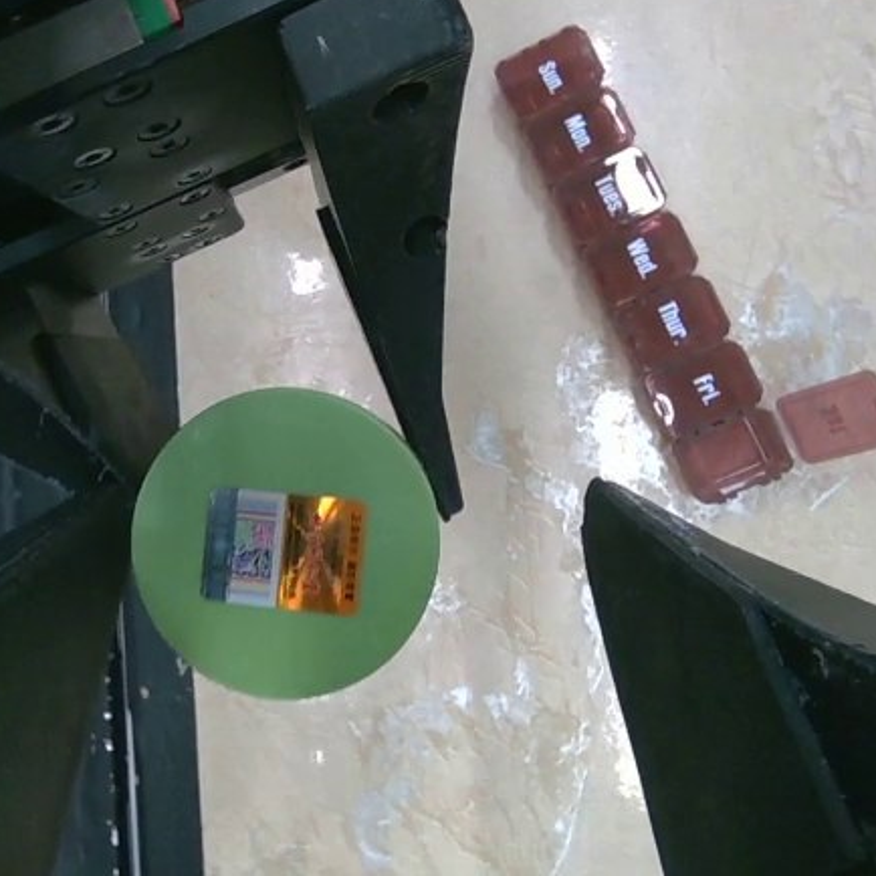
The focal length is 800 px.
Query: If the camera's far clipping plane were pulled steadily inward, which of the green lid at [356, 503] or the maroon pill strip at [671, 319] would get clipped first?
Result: the maroon pill strip
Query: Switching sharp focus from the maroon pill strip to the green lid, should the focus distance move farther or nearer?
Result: nearer
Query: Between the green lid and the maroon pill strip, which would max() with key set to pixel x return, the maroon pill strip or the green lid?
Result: the maroon pill strip
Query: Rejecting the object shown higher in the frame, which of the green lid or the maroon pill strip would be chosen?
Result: the green lid
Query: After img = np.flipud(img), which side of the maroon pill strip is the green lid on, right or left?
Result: left
